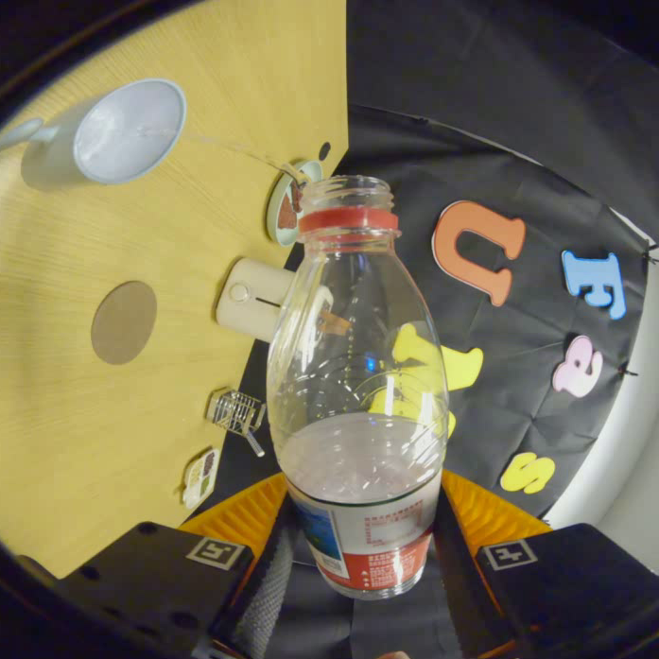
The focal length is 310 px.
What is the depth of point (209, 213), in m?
0.336
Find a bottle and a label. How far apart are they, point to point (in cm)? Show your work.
Bottle: pixel (358, 395), depth ≈ 8.9 cm
Label: pixel (367, 540), depth ≈ 9.4 cm
Difference in the image plane ≈ 6.5 cm
Depth difference = 9.4 - 8.9 = 0.5 cm
Distance = √(difference in the image plane² + depth difference²) = √(6.5² + 0.5²) = 6.5 cm
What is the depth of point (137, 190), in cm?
18.8
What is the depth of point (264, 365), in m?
0.786
